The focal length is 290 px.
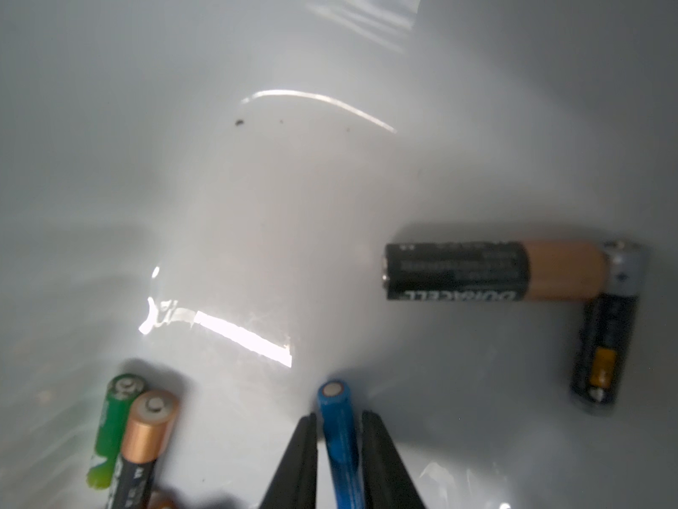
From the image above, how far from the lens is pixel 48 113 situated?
0.261 ft

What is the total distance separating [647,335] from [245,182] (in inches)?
4.84

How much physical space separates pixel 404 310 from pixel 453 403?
35mm

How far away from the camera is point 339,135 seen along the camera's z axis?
77 millimetres

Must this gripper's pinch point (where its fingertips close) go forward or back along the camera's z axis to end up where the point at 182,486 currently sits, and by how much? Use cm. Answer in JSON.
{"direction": "forward", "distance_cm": 1.8}

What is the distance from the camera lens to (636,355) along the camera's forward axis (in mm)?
86

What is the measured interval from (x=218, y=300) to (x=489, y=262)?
0.08 meters

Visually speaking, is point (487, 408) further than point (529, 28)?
Yes

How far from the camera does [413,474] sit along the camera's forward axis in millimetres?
101

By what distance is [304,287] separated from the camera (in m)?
0.09

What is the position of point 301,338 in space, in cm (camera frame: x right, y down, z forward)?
(-1.3, 2.6, 9.2)

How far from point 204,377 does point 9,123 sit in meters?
0.09

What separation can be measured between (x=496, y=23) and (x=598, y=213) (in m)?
0.05

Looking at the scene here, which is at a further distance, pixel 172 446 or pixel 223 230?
pixel 172 446

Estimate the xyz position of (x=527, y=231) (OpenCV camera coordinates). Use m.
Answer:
(0.052, -0.006, 0.081)

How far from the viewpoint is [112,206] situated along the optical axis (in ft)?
0.28

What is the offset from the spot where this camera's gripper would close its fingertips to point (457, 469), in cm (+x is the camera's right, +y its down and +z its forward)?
(4.4, 1.7, 0.5)

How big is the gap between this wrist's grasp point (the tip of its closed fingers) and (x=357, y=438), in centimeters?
1.1

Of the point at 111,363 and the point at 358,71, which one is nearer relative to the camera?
the point at 358,71

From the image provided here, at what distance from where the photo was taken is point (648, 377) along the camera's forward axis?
0.09m

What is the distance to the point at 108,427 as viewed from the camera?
0.10 meters

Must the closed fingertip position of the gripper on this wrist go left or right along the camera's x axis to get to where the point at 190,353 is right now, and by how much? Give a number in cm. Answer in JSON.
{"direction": "left", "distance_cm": 4.9}

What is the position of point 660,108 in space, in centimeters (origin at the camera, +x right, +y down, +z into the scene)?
(7.6, -3.2, 7.1)

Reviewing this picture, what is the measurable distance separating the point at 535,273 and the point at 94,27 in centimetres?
12.9

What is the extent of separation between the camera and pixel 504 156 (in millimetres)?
76
